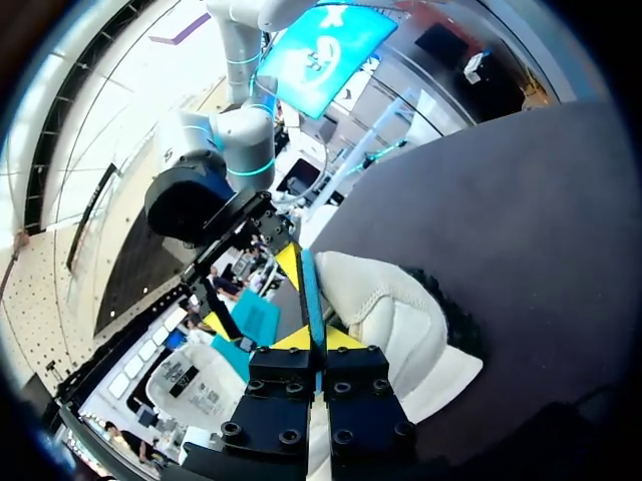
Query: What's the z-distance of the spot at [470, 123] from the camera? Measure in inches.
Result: Roughly 46.6in from the viewpoint.
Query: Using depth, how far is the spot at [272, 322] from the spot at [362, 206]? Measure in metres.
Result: Looks like 0.434m.
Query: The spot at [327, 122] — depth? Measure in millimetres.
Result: Estimated at 4630mm.
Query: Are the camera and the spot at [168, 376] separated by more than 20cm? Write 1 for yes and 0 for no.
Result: 0
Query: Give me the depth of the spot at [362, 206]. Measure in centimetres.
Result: About 59.8cm.
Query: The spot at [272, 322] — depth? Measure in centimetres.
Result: 60.0cm from the camera.
